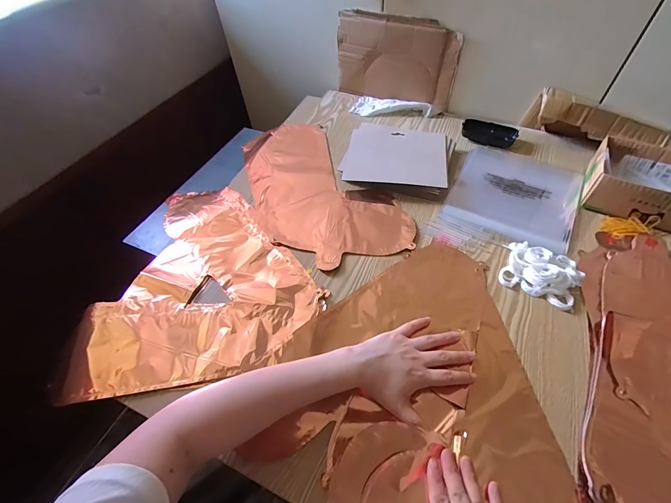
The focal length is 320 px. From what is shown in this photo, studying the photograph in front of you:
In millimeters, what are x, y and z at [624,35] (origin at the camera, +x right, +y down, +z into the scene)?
(520, -389, 581)

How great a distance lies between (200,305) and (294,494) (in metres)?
0.281

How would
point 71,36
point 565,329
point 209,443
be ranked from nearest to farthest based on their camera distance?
point 209,443 → point 565,329 → point 71,36

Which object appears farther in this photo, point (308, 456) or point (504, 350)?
point (504, 350)

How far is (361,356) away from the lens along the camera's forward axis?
0.391 m

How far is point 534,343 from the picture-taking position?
1.426 feet

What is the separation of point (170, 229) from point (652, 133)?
93.5cm

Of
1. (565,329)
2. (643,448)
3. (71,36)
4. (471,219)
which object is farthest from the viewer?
(71,36)

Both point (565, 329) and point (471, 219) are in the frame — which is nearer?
point (565, 329)

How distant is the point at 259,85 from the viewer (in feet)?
3.822

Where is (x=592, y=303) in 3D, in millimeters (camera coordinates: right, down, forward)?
(368, 75, 463)

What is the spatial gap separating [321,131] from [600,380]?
0.685 m

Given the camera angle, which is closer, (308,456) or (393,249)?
(308,456)

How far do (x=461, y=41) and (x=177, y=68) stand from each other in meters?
0.992

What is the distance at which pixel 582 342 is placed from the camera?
0.430 meters

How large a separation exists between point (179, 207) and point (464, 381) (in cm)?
58.9

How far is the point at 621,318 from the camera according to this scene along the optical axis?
422mm

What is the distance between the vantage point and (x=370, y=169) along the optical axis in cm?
63.3

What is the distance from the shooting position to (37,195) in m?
0.710

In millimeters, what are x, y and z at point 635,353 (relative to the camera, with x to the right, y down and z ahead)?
(374, 127, 403)

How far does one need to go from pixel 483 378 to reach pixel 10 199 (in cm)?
99.7

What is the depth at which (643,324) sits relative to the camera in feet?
1.349

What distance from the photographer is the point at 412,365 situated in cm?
39.8
